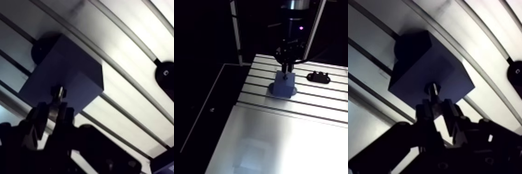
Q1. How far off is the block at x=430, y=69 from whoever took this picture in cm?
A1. 19.4 cm

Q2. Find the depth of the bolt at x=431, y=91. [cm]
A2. 19.6 cm

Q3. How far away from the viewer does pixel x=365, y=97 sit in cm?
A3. 28.9 cm

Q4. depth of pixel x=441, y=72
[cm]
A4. 19.7 cm

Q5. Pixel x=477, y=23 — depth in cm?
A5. 24.8 cm

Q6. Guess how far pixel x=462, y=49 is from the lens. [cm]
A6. 26.5 cm

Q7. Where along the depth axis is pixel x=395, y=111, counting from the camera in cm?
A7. 30.9 cm

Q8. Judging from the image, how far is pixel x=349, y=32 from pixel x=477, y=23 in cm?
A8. 18.9 cm

